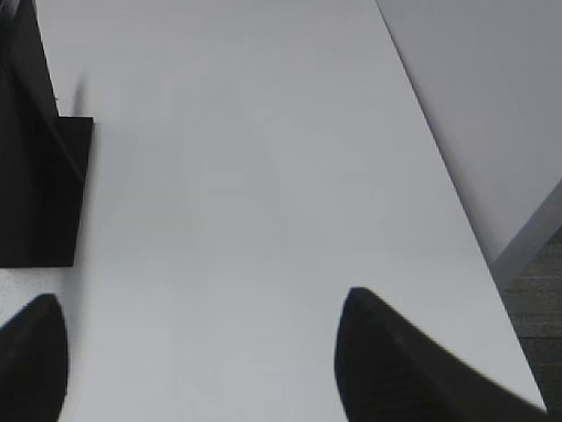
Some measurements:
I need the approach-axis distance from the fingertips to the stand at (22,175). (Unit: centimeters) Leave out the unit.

25

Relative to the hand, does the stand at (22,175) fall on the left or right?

left

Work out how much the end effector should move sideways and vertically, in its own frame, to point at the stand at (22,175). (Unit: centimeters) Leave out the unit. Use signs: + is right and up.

[-12, -5]

